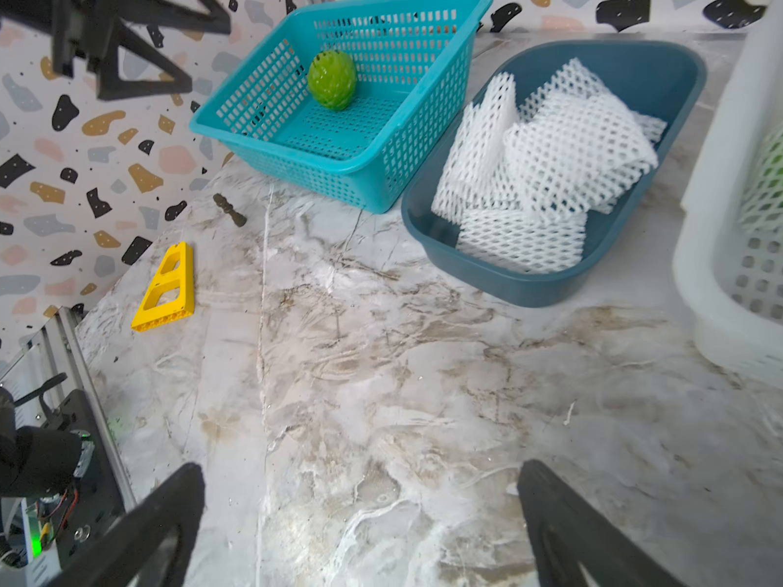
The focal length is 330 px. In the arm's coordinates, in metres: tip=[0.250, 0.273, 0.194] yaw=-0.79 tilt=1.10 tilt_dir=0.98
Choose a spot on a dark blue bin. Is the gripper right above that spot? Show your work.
Dark blue bin: at (654, 74)
Where the gripper would land: (455, 510)
Gap right in the picture ≈ 0.219 m
Gap up in the picture ≈ 0.294 m
Picture right, in the arm's axes = (cos(yaw), sin(yaw)) = (cos(-0.79), sin(-0.79)) = (0.704, -0.710)
Picture up, in the arm's axes = (-sin(yaw), cos(yaw)) = (0.710, 0.704)
Move = gap right * picture right + gap up * picture up = 0.219 * (0.704, -0.710) + 0.294 * (0.710, 0.704) = (0.363, 0.051) m
Target = tip + move = (0.250, 0.273) + (0.363, 0.051) = (0.613, 0.324) m
Length of the move = sqrt(0.363^2 + 0.051^2) = 0.367 m
Lined up (within 0.02 m)? 0.367 >= 0.02, so no
